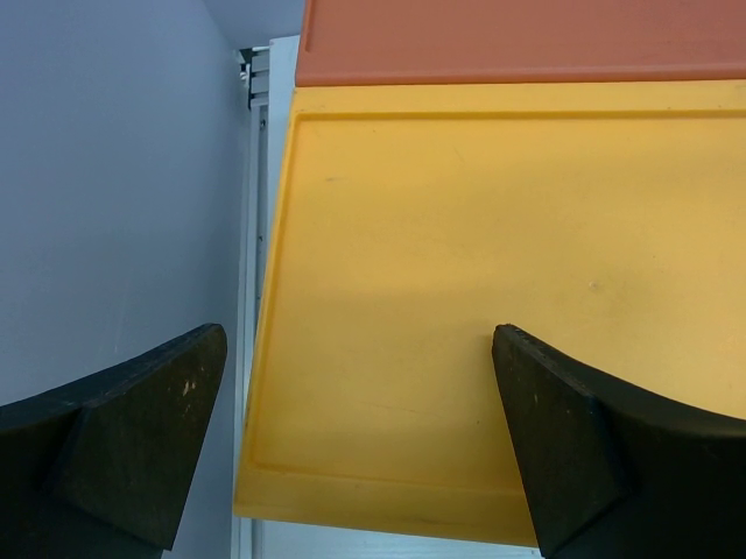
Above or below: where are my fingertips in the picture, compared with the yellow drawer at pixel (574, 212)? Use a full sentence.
In the picture, the fingertips are below the yellow drawer at pixel (574, 212).
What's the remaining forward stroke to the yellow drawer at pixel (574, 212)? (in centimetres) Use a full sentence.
The axial distance from the jaws to the yellow drawer at pixel (574, 212) is 4.2 centimetres.
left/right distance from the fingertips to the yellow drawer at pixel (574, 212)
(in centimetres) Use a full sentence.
Measured sideways from the fingers, the position of the yellow drawer at pixel (574, 212) is 7.7 centimetres to the right.
